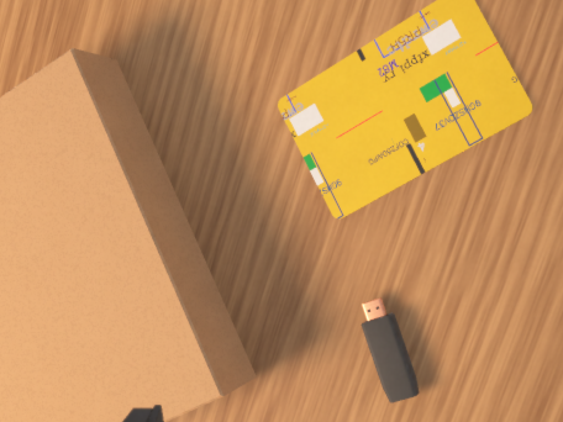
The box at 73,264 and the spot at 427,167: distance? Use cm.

14.5 centimetres.

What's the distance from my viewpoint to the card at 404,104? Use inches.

10.6 inches.

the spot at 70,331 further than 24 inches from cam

No.

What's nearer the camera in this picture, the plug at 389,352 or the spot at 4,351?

The plug at 389,352.

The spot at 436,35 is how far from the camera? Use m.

0.264 metres.

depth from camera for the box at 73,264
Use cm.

29.7 centimetres.

